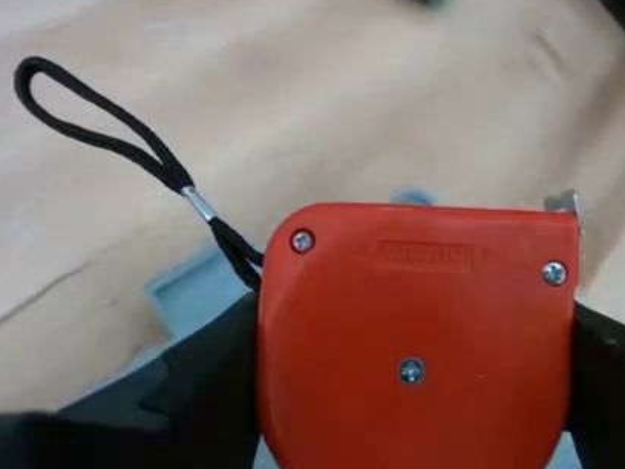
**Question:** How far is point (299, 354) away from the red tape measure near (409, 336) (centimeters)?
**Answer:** Around 1.9 centimeters

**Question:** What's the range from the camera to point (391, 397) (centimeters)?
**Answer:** Around 8.4 centimeters

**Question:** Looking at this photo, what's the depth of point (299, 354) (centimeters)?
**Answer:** Around 8.7 centimeters

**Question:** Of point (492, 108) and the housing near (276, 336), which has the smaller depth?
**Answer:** The housing near (276, 336)

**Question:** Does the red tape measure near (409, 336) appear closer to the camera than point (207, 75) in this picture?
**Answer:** Yes

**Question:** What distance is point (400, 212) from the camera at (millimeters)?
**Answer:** Around 89 millimeters

